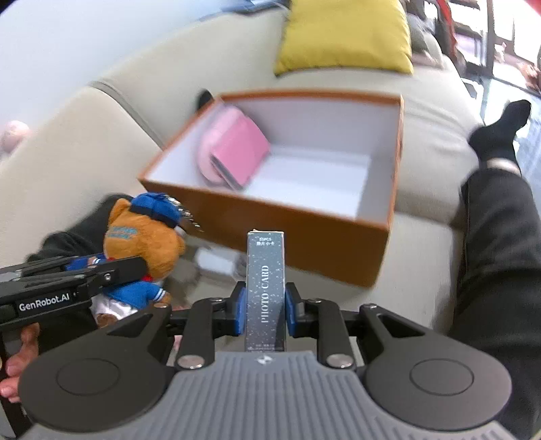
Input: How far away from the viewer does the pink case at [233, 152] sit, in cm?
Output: Around 35.2cm
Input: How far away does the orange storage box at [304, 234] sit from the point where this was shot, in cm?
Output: Around 21.6cm
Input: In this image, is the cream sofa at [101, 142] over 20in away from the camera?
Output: No
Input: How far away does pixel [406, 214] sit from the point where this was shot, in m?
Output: Around 0.314m
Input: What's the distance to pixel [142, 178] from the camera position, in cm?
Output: Around 27.9cm
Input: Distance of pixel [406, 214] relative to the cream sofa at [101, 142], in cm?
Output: Around 50.3cm
